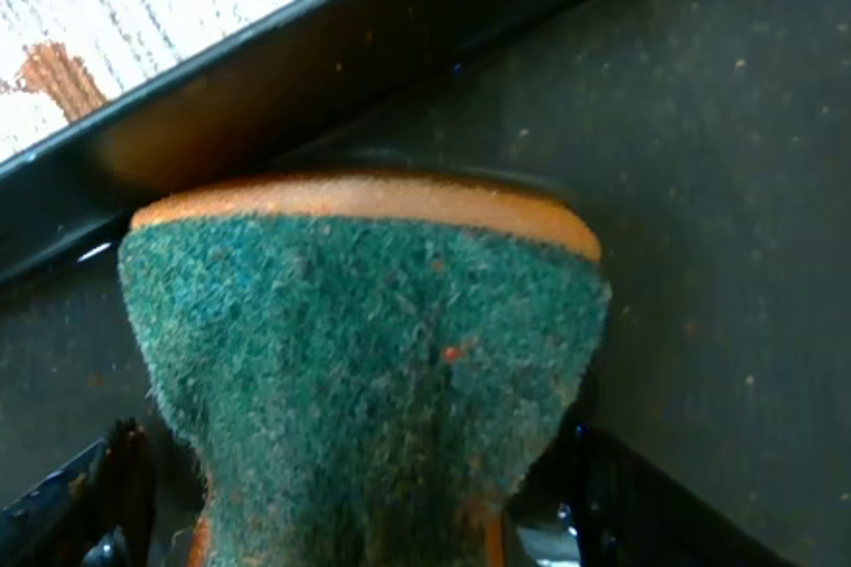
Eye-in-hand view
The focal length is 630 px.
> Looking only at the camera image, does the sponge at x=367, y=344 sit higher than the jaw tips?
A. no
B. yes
B. yes
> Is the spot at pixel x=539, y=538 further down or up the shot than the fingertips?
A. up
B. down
B. down
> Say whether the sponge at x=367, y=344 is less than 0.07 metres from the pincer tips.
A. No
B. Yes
B. Yes
